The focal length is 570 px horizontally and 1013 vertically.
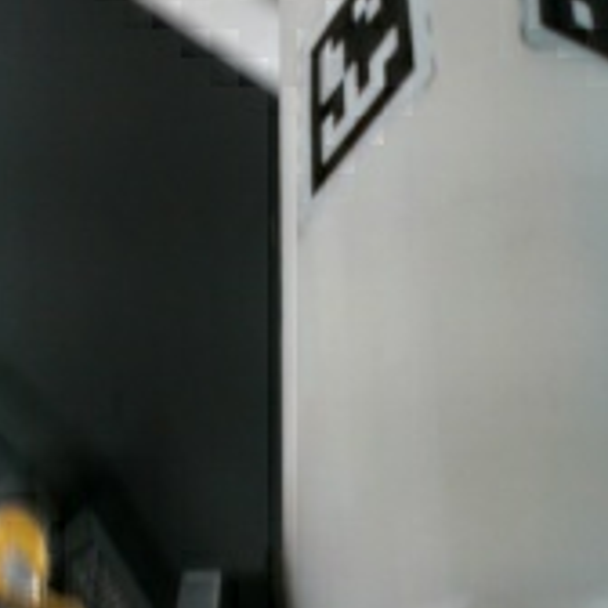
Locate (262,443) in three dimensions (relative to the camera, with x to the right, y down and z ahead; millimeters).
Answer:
(-26, 49, 354)

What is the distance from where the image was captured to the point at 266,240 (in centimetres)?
31.5

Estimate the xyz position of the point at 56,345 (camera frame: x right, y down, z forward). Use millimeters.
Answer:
(-150, 14, 339)

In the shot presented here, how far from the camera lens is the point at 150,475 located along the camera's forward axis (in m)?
0.366

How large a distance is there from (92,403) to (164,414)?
1.79 inches

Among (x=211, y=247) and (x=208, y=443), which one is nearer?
(x=211, y=247)

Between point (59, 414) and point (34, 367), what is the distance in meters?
0.023

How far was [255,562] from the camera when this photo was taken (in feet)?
1.245

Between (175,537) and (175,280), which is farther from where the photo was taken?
(175,537)

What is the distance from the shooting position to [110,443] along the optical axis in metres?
0.359

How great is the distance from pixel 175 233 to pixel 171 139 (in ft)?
0.106

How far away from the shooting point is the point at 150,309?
33.4 cm

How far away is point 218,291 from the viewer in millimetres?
329

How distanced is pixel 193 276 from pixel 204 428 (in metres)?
0.060

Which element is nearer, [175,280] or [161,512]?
[175,280]

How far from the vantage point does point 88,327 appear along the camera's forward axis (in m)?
0.335

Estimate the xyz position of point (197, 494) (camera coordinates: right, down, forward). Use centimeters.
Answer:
(-7.0, 7.0, 37.0)

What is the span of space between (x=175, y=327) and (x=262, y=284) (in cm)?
5.7

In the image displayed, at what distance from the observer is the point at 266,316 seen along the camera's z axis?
32.8 cm

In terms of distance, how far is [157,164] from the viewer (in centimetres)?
30.7

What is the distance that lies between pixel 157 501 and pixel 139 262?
0.321 feet
